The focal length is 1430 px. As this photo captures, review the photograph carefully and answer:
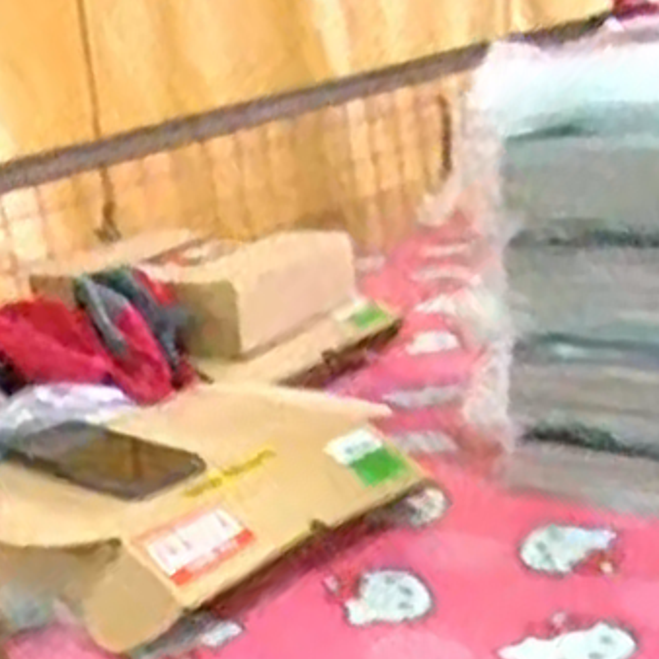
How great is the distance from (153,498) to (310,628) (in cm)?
15.8

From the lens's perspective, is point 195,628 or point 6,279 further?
point 6,279

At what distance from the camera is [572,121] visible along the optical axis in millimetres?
1023

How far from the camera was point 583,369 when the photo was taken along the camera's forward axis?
1076 mm

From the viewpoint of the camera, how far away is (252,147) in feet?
6.234

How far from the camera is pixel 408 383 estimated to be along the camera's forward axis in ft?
4.890

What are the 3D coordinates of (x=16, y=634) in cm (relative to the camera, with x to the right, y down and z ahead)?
(-21.5, 21.1, 97.0)

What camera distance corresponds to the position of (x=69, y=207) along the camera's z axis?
1.657 metres

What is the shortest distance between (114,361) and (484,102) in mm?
388

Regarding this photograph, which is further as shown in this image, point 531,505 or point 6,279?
point 6,279

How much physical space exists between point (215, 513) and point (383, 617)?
0.137 m

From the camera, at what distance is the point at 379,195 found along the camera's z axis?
86.19 inches

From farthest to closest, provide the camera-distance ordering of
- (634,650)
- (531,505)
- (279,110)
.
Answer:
(279,110)
(531,505)
(634,650)

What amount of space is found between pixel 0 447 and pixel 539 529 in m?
0.414

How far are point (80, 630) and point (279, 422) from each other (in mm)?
253

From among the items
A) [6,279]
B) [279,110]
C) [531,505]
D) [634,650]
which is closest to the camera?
[634,650]

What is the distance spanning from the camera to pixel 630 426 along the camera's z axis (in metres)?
1.074

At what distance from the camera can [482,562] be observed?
103.5 centimetres

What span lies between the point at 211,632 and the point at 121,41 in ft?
3.857

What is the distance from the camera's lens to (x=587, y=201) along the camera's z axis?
1.032 m

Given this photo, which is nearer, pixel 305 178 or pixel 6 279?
pixel 6 279

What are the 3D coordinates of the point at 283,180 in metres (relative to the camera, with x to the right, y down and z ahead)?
(-0.063, -0.204, 1.964)

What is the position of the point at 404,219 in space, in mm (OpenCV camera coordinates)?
(113, -169, 2215)
